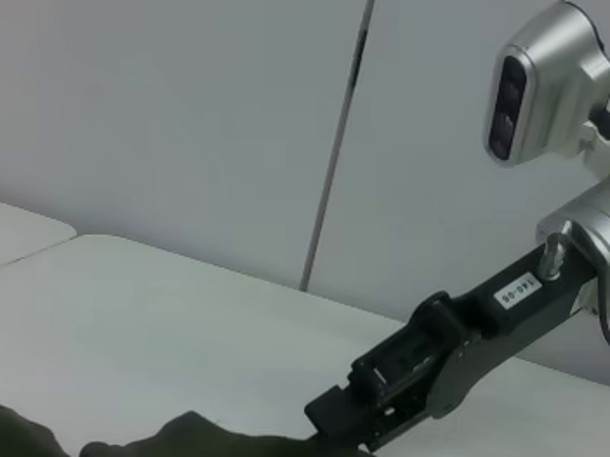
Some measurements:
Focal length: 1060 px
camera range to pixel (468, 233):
784 mm
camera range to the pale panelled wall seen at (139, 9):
823 mm
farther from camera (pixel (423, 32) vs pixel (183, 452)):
pixel (423, 32)
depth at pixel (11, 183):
875 mm
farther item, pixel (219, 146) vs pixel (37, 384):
pixel (219, 146)
